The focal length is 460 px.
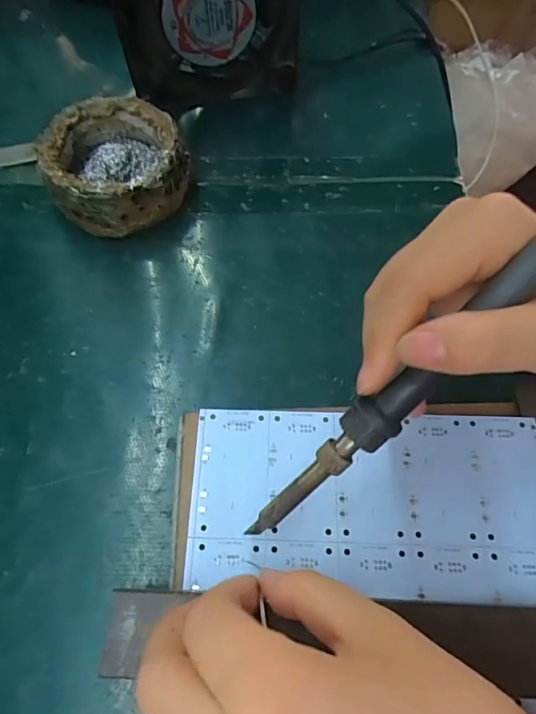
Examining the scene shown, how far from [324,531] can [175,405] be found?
10.3 cm

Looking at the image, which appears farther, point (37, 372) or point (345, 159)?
point (345, 159)

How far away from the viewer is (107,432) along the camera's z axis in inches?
9.65

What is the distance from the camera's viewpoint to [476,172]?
0.603 meters

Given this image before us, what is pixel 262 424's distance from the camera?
0.227 metres

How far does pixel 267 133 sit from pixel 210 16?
0.079 metres

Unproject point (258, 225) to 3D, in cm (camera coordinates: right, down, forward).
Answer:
(-0.6, -8.7, 30.2)

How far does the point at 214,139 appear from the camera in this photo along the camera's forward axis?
335 millimetres

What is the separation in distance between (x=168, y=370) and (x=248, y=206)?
0.420 feet

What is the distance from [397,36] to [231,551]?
1.318 feet

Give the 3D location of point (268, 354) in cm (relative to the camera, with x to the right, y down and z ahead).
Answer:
(0.0, -0.2, 26.7)

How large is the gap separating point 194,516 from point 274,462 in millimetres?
44

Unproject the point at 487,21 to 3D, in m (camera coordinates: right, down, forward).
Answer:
(0.334, -0.509, 0.692)

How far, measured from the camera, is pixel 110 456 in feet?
0.784

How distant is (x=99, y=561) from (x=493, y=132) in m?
0.654

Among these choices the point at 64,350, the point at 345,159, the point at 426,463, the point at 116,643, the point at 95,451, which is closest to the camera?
the point at 116,643

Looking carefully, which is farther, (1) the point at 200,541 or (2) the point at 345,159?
(2) the point at 345,159

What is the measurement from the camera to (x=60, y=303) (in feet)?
0.914

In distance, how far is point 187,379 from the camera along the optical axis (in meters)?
0.260

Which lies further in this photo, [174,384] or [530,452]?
[174,384]

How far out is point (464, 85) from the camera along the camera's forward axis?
0.612 metres

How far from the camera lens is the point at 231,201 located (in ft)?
1.023

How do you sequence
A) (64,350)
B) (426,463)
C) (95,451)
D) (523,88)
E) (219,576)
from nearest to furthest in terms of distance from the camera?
(219,576), (426,463), (95,451), (64,350), (523,88)
